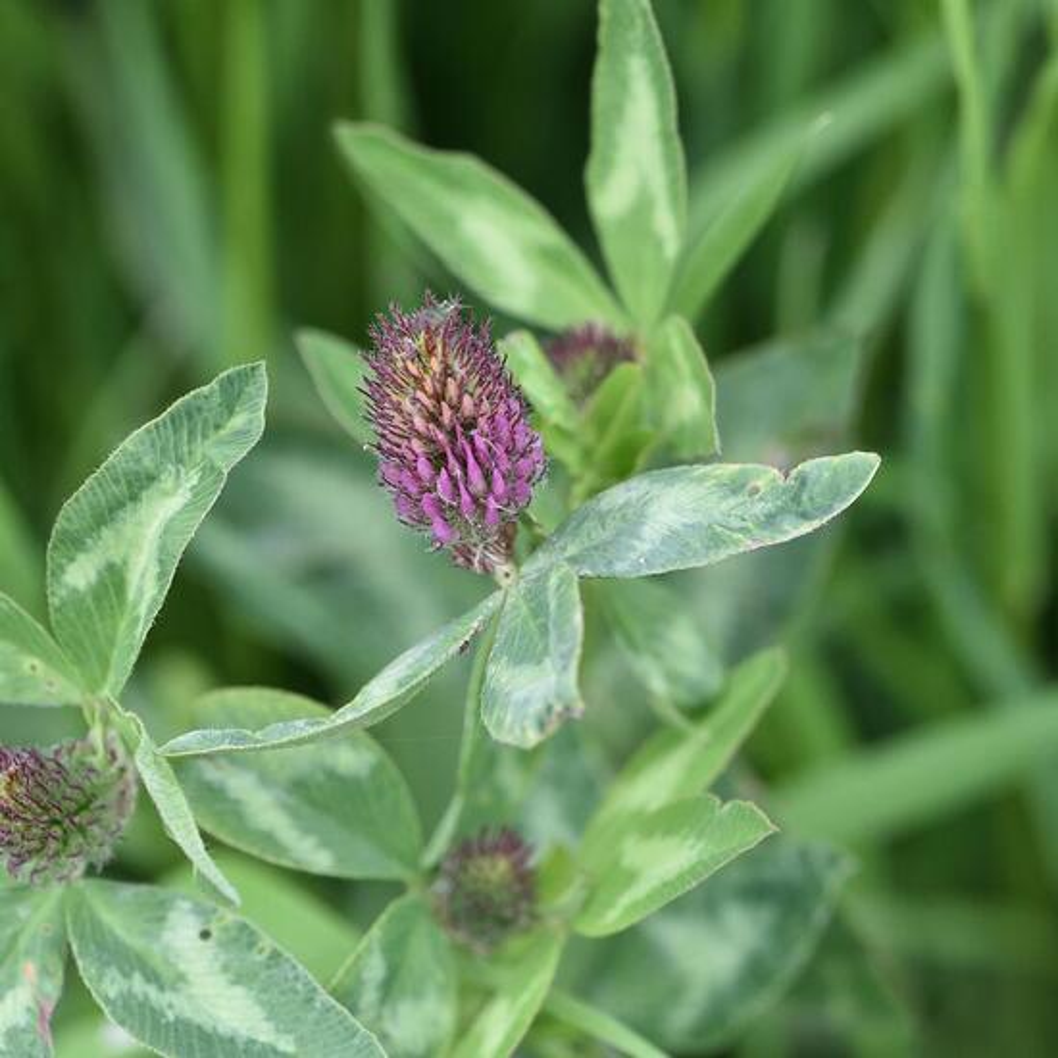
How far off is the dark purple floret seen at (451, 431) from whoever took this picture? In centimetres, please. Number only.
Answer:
26.3
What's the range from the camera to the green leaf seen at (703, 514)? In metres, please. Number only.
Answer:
0.259
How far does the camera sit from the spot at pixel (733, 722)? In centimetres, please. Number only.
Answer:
31.3
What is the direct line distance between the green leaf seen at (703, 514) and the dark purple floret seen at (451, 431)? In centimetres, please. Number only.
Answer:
2.7
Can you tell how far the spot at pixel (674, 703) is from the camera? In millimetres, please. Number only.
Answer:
321
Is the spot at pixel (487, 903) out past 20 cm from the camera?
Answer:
yes
